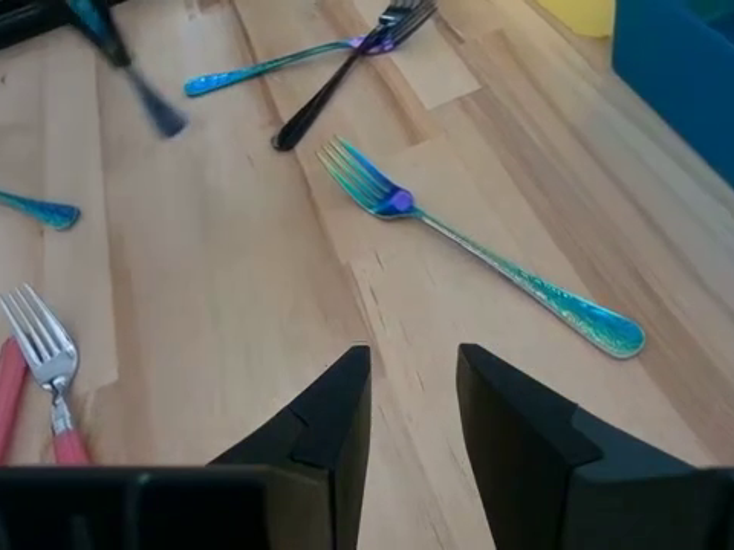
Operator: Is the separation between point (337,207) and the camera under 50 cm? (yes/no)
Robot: Yes.
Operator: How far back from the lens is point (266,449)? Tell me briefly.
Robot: Depth: 6.2 cm.
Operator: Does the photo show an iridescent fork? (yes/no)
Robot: Yes.
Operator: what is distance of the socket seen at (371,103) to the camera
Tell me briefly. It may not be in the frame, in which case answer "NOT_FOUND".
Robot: NOT_FOUND
